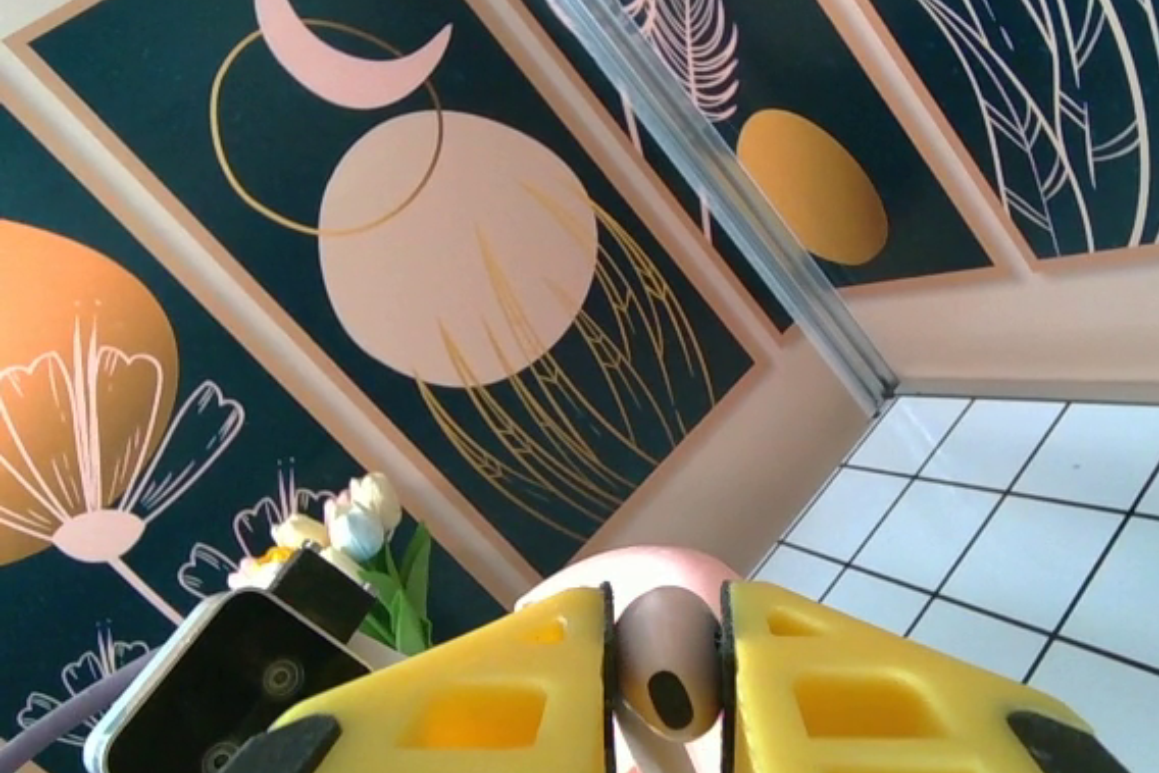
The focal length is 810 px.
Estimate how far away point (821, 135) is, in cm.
69.9
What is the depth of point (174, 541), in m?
0.632
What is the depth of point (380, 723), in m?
0.063
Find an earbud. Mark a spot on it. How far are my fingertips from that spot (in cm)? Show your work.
Where the fingertips would meet: pixel (670, 632), depth ~ 9.3 cm
Earbud: pixel (668, 663), depth ~ 8.6 cm
Ahead = object depth - fingertip depth = 8.6 - 9.3 = -0.7 cm
Right of the fingertips ~ 0.0 cm
Down from the fingertips ~ 0.1 cm
Distance = sqrt(ahead**2 + right**2 + down**2) = sqrt((-0.7)**2 + 0.0**2 + 0.1**2) = 0.7 cm
